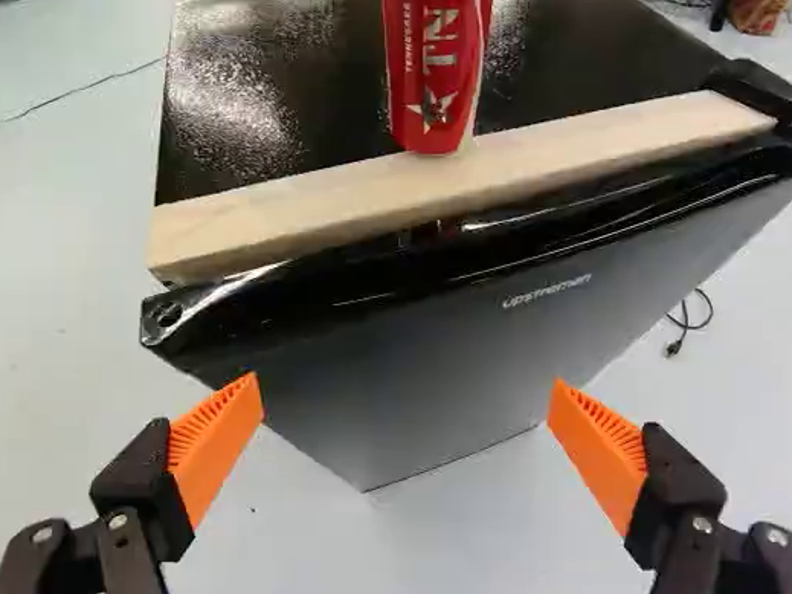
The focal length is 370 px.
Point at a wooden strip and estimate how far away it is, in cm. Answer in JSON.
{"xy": [208, 237], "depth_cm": 21.3}
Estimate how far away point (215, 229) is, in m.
0.21
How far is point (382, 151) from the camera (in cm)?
26.0
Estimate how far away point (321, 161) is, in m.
0.26
